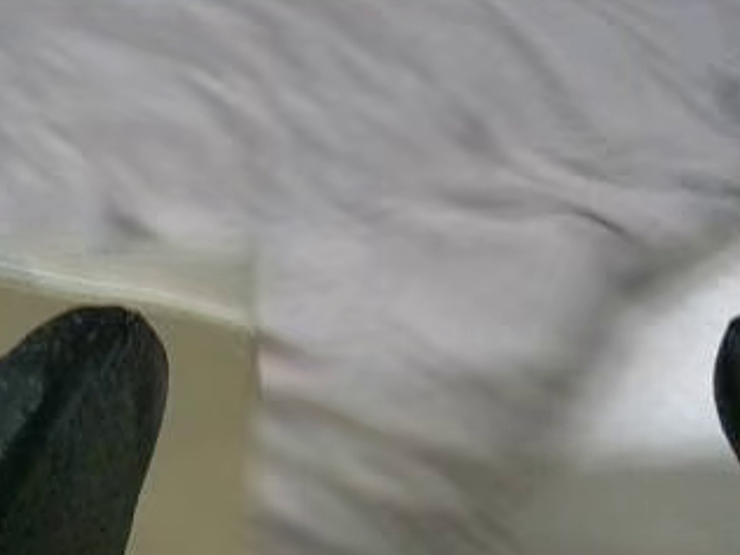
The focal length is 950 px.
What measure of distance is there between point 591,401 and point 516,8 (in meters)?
0.599

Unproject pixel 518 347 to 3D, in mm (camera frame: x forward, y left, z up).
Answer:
(518, -81, -38)

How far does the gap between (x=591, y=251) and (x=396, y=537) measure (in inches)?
7.77

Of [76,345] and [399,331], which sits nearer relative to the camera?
[76,345]

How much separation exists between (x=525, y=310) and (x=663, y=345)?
3.88 inches

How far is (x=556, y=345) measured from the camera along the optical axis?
1.707 feet

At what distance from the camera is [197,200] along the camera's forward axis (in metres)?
0.757

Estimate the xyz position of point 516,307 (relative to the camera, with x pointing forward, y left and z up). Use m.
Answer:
(0.535, -0.082, -0.017)

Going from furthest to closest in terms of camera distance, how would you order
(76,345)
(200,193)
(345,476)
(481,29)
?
1. (481,29)
2. (200,193)
3. (345,476)
4. (76,345)

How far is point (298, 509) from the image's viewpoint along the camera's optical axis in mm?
496

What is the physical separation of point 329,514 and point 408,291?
138 mm

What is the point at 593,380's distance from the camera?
1.799 ft

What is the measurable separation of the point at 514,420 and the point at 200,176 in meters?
0.387

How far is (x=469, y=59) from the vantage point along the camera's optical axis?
930 millimetres

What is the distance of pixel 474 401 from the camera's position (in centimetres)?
50.2

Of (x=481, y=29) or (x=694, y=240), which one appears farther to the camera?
(x=481, y=29)

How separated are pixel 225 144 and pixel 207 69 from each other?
0.559ft

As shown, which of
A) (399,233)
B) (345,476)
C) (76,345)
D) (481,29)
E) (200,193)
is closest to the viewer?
(76,345)

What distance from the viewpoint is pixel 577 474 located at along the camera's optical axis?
1.741 ft

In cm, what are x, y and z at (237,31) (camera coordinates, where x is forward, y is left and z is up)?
(105.6, 14.6, 27.1)

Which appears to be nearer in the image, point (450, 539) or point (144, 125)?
point (450, 539)

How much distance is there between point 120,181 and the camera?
0.791 metres

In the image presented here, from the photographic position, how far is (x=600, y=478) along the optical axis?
0.527m
